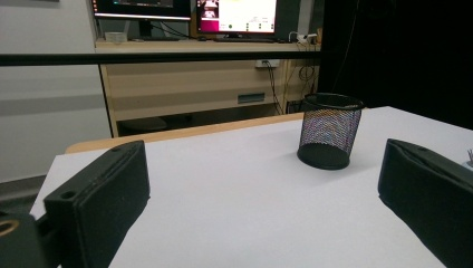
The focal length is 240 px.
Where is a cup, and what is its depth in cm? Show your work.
Position in the image: (332, 109)
Endpoints: (302, 124), (354, 137)
Span in pixels = √((354 - 302)² + (137 - 124)²) = 54 px
True span ≈ 7.6 cm
Distance from the camera = focal length × true span / span in pixels = 240 × 7.6 / 54 = 33.8 cm
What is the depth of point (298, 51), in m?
1.354
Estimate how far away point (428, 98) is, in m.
1.258
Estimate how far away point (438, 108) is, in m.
1.224
